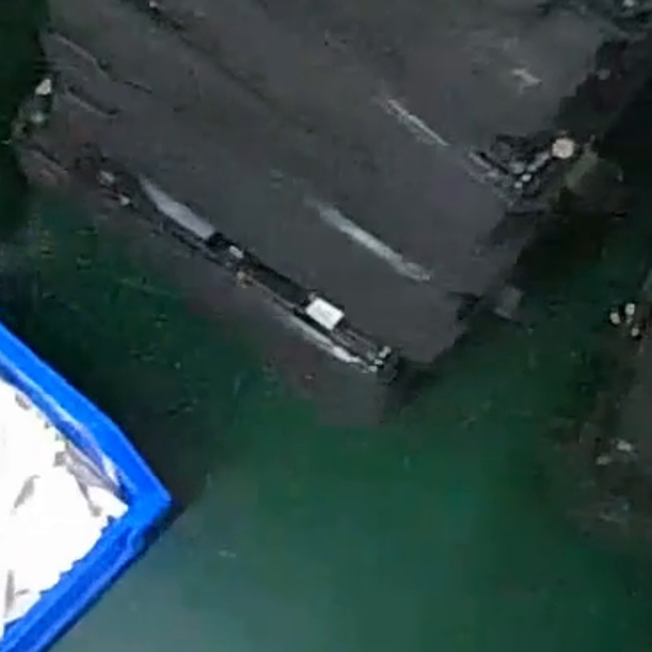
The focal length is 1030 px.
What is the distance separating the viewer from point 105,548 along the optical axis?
35.0 cm

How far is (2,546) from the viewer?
362 mm

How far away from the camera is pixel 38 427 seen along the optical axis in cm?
36.9

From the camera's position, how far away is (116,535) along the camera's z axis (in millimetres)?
350

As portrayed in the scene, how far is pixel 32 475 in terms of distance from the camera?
36.2cm
